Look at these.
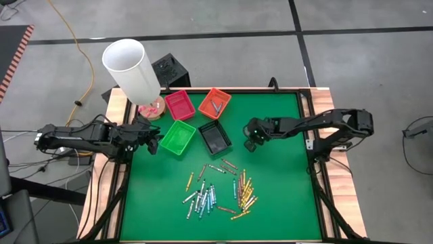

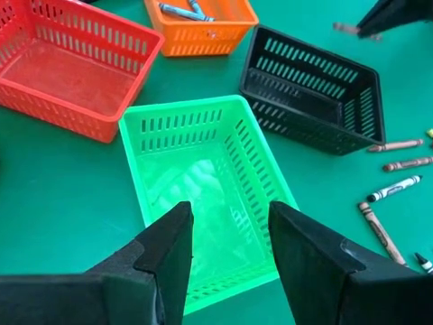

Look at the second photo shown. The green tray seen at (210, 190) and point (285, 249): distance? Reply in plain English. Straight-line distance, the green tray seen at (210, 190) to point (285, 249): 7.3 inches.
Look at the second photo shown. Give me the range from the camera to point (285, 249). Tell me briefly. Along the camera's viewing axis, point (285, 249) is 3.5 inches out.
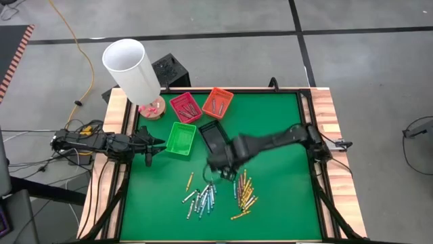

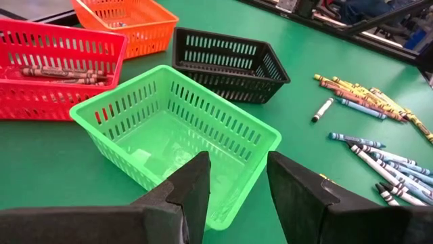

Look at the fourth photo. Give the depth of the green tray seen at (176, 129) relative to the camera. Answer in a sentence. The camera's distance to the green tray seen at (176, 129) comes out to 10.2 inches.
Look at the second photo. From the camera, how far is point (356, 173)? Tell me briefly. The depth of point (356, 173) is 13.3 inches.
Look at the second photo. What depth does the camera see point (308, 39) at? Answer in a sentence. Seen from the camera, point (308, 39) lies at a depth of 17.1 inches.
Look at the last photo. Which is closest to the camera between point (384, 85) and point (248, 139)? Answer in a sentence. Looking at point (384, 85) and point (248, 139), the camera sits closer to point (248, 139).
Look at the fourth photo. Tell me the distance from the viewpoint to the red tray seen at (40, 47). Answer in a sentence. In camera coordinates, the red tray seen at (40, 47) has a depth of 10.3 inches.
